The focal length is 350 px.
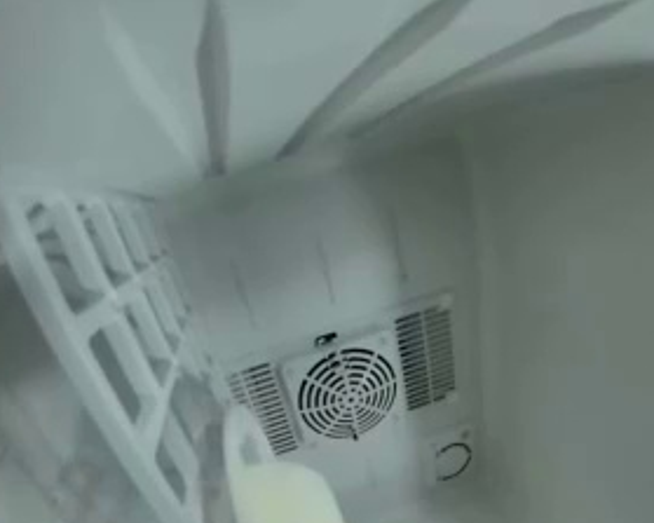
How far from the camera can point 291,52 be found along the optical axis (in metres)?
0.06

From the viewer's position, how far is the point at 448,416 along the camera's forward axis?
11.74 inches

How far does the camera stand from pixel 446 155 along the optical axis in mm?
260

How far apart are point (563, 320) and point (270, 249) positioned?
7.71 inches

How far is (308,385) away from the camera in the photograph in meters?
0.25

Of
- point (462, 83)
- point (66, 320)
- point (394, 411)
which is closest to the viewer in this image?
point (66, 320)

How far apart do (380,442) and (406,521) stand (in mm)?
107

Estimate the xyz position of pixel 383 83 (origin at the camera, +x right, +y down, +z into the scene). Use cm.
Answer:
(1.6, -5.0, 10.1)

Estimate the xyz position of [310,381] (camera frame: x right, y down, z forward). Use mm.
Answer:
(-11, 87, 250)

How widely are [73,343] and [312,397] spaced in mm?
217

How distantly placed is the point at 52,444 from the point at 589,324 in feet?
1.26

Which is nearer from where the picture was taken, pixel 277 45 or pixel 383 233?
pixel 277 45

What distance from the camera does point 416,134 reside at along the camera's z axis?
0.809ft

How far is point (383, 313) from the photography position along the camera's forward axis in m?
0.27

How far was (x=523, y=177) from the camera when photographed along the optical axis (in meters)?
0.22

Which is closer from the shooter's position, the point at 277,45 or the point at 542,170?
the point at 277,45

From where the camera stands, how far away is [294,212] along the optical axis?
0.24 meters
